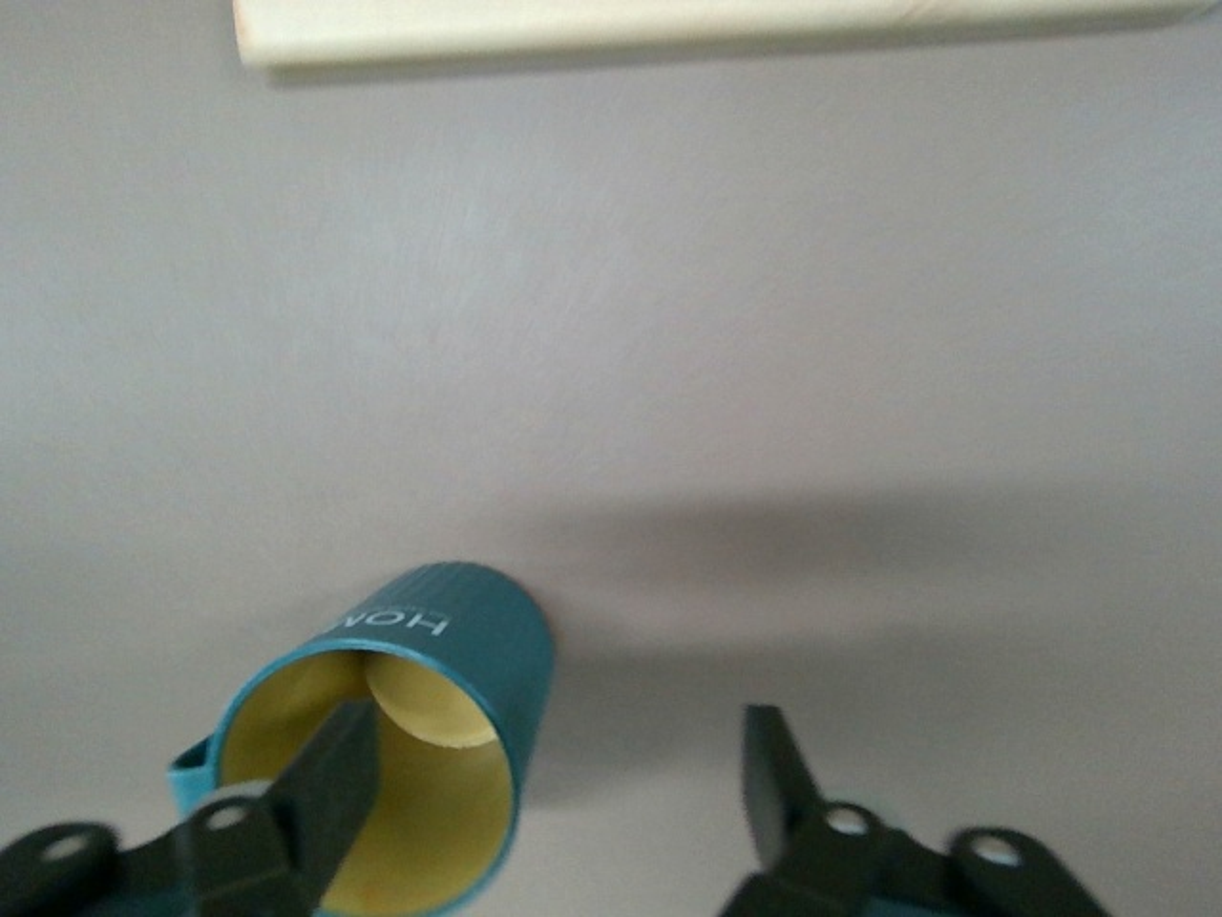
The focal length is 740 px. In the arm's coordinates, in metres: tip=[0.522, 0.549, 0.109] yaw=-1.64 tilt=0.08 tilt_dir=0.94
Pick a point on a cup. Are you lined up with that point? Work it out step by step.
Cup: at (451, 650)
Where the gripper would land: (604, 597)
Error right in the image ≈ -0.035 m
Error up in the image ≈ 0.008 m (measured in the arm's xy plane; from this camera angle, the point appears below the landing spot)
Image right, in the arm's axes = (cos(yaw), sin(yaw)) = (cos(-1.64), sin(-1.64)) = (-0.069, -0.998)
Image up, in the arm's axes = (-sin(yaw), cos(yaw)) = (0.998, -0.069)
Move = error right × image right + error up × image up = -0.035 × (-0.069, -0.998) + 0.008 × (0.998, -0.069) = (0.010, 0.034) m
Target = tip + move = (0.522, 0.549) + (0.010, 0.034) = (0.532, 0.583) m
Distance to move = √(0.010² + 0.034²) = 0.035 m
Lined up (within 0.02 m)? 0.035 ≥ 0.02, so no
